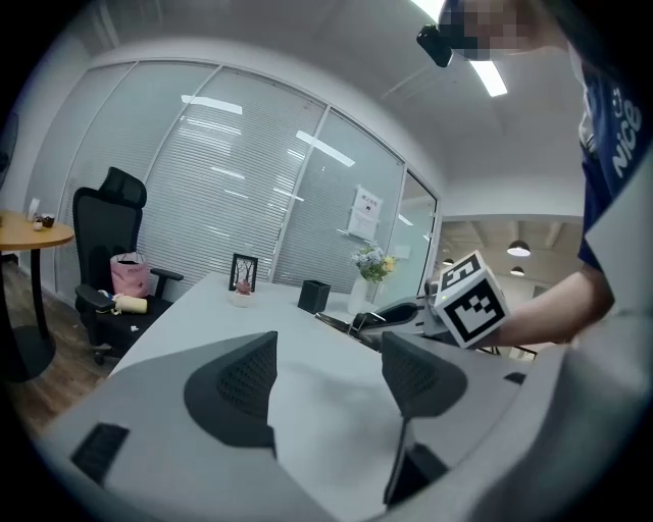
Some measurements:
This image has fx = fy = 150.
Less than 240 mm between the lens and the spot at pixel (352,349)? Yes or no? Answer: no
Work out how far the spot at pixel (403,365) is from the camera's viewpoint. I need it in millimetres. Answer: 63 mm
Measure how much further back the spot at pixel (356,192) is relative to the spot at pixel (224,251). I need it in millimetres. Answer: 403 mm
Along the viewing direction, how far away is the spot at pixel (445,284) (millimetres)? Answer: 150 mm
